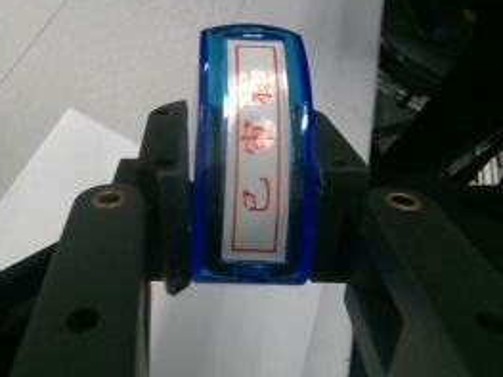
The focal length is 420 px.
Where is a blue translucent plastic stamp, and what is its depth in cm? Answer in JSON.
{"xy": [257, 182], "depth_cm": 8.1}
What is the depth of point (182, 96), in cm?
22.7
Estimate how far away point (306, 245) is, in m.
0.08
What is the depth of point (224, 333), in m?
0.18
